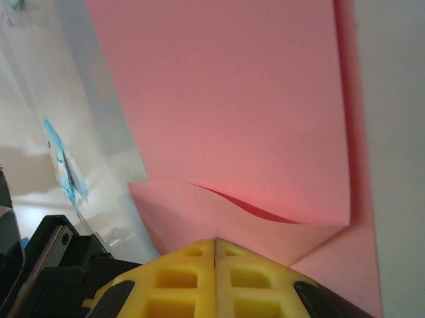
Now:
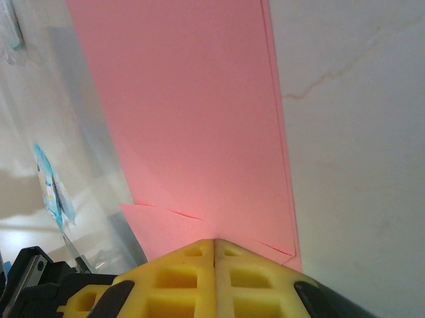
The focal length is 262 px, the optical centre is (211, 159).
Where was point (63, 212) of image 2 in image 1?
[75, 190]
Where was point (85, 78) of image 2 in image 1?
[85, 22]
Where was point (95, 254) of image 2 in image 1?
[109, 231]
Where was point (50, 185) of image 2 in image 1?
[61, 161]
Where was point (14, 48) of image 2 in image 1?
[12, 7]
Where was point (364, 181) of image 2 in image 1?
out of view
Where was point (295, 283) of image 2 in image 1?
on the gripper
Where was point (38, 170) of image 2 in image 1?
[49, 147]
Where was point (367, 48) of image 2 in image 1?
out of view
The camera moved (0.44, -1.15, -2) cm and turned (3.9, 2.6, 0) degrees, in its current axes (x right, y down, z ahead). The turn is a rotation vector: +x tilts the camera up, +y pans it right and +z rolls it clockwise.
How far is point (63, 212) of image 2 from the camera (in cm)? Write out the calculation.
Match in image 1: (75, 190)
Lens distortion: small
With the camera's turn undone = (75, 190) rotated by (-3.9, -2.6, 0) degrees = (58, 209)
Disparity in x = 58 - 63 = -5 px, too small to triangulate
Depth by eye: about 50.4 cm
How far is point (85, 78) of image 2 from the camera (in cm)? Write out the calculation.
Match in image 1: (85, 22)
Lens distortion: small
With the camera's turn undone = (85, 22) rotated by (-3.9, -2.6, 0) degrees = (74, 41)
Disparity in y = 41 - 78 = -37 px
Pixels from centre = 41 - 159 = -118 px
Depth = (focal length * move down - pixels from centre * move ahead) / disparity = (262 * (-1.15) - (-118) * (-2)) / (-37) = (-301.3 - 236) / (-37) = -537.3 / (-37) = 14.5 cm
